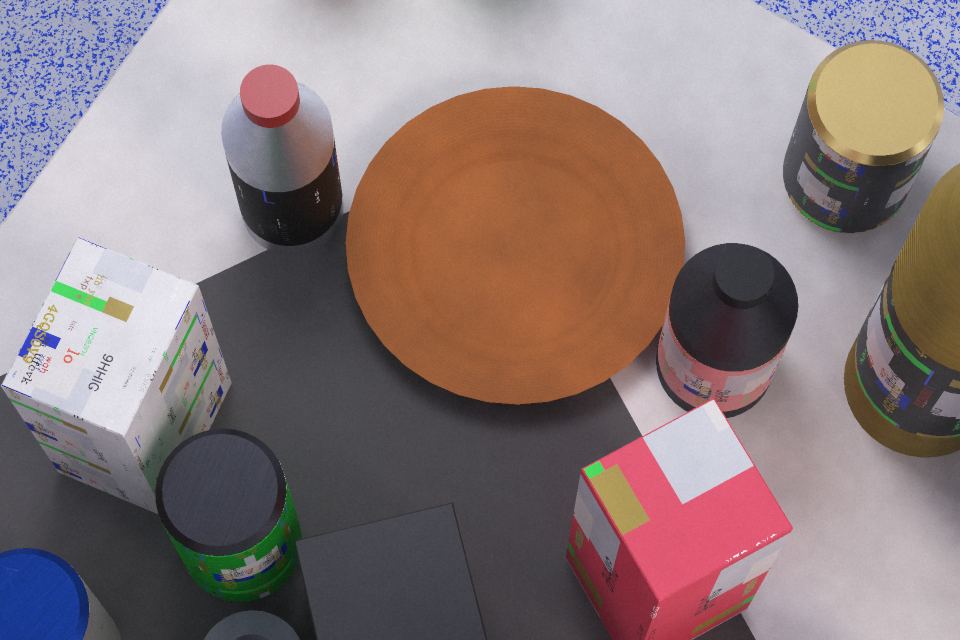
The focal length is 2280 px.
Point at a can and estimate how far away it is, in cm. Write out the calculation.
Pixel: (862, 135)
Endpoints: (798, 115), (924, 157)
Apparent size = √((924 − 798)² + (157 − 115)²) = 133 px
Real size ≈ 7.2 cm
Depth = focal length × real size ÷ apparent size = 2280 × 7.2 ÷ 133 = 123.4 cm
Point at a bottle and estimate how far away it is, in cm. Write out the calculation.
Pixel: (283, 162)
Endpoints: (229, 168), (335, 150)
Apparent size = √((335 − 229)² + (168 − 150)²) = 108 px
Real size ≈ 5.7 cm
Depth = focal length × real size ÷ apparent size = 2280 × 5.7 ÷ 108 = 120.3 cm
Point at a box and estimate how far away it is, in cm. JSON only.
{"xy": [674, 530], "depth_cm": 106.5}
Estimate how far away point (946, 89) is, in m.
2.344
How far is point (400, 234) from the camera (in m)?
1.308
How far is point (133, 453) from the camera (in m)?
1.136
